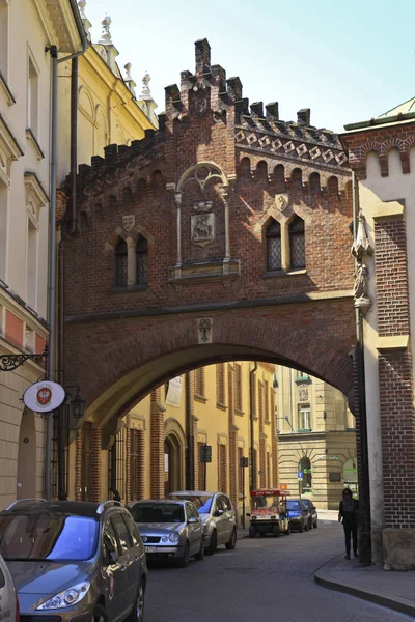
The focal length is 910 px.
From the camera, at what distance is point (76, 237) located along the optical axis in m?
23.5

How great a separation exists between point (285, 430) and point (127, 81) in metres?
40.2

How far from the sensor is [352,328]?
20.5m

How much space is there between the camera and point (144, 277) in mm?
22938

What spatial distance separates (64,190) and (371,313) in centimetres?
900

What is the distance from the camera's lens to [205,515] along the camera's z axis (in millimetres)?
23953

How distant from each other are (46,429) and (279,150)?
8650 millimetres

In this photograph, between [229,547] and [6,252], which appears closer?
[6,252]

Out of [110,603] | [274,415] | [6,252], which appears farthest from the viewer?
[274,415]

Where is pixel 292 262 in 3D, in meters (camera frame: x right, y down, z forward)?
(2.01, -1.15, 21.62)

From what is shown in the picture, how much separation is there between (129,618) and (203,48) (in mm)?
16062

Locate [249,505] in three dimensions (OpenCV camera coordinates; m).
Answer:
(1.96, 9.05, 42.31)

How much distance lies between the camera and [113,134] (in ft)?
96.8

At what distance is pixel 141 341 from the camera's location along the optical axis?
22.4 meters

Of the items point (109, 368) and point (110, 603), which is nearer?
point (110, 603)

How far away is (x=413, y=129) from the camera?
18.9 m

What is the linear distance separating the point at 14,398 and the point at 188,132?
8.54 m

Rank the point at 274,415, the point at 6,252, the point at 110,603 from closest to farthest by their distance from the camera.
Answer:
the point at 110,603
the point at 6,252
the point at 274,415

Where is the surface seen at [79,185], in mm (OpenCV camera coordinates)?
(-3317, -3263, 23531)

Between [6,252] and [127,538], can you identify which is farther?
[6,252]

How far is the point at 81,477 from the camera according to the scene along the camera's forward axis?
24.8 metres

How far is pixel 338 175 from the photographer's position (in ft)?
69.2

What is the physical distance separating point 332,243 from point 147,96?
49.3 ft
